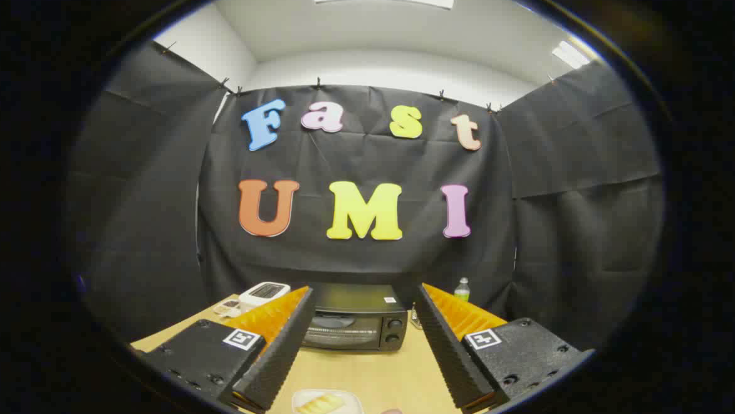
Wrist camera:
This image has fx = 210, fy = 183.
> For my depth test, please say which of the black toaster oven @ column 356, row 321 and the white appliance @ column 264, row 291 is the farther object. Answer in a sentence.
Checking the black toaster oven @ column 356, row 321 against the white appliance @ column 264, row 291, the farther from the camera turns out to be the white appliance.
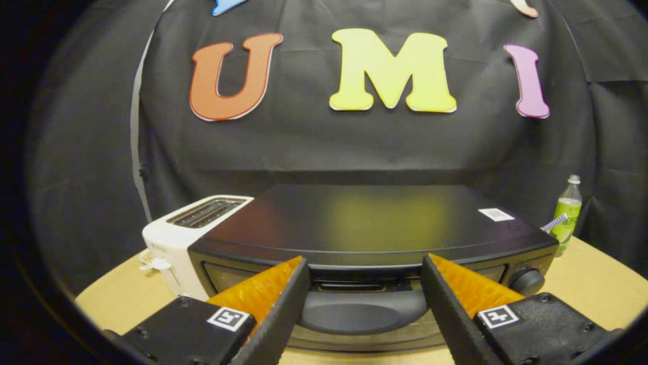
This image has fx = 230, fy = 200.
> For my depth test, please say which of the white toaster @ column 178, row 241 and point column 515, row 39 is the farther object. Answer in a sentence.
Checking the white toaster @ column 178, row 241 against point column 515, row 39, the farther from the camera turns out to be point column 515, row 39.
